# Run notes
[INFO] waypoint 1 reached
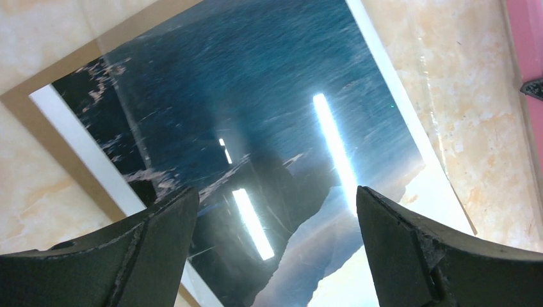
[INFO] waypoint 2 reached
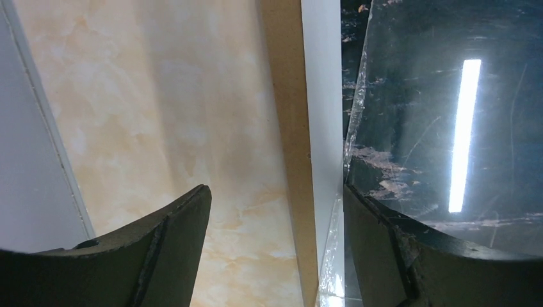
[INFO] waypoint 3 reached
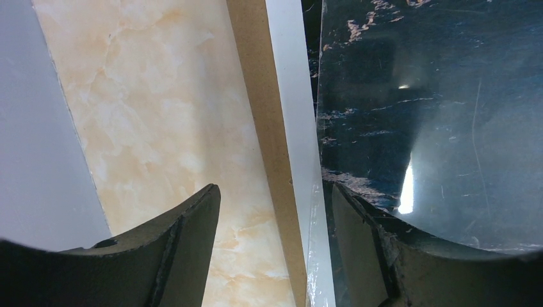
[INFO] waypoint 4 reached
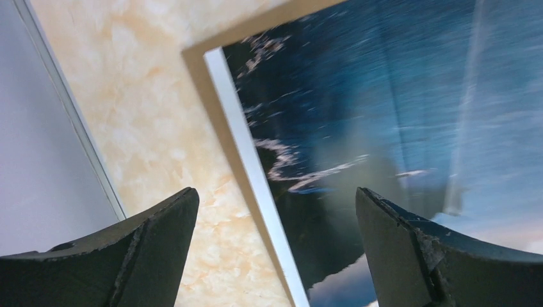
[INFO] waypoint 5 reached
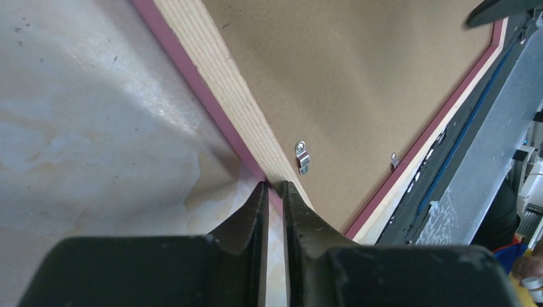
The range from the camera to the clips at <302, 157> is 174 millimetres.
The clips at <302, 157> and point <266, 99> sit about 49 millimetres from each other.
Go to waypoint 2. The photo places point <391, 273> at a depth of 86 millimetres.
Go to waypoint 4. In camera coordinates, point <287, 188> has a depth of 284 millimetres.
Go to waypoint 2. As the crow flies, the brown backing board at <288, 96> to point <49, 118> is 152 millimetres.
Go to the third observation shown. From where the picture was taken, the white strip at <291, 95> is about 145 millimetres away.
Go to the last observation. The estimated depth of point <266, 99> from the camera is 141 millimetres.
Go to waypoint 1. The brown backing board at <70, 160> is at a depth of 227 millimetres.
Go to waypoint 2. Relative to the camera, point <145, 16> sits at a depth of 138 millimetres.
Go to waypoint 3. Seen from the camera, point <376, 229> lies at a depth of 86 millimetres.
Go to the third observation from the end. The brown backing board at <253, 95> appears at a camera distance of 151 millimetres.
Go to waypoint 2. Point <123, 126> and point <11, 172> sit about 93 millimetres from each other.
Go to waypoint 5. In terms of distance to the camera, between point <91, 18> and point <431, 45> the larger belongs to point <431, 45>.
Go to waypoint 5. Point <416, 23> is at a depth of 210 millimetres.
